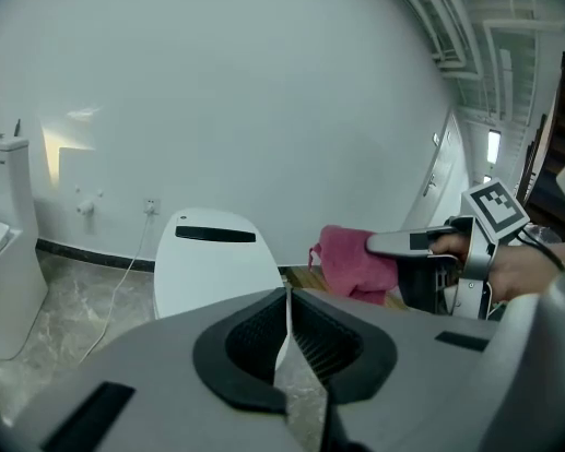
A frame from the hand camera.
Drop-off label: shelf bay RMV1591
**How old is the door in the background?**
Can't tell from the photo.

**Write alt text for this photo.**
A hand-held gripper holds a pink cloth near a white toilet in a room with a pale wall.

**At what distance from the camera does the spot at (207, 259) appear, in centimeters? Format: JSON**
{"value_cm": 48.4}

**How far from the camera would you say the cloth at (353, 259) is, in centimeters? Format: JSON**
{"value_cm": 20.5}

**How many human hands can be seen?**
One

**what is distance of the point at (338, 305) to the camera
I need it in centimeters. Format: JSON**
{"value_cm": 8.3}

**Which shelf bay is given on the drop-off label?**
RMV1591

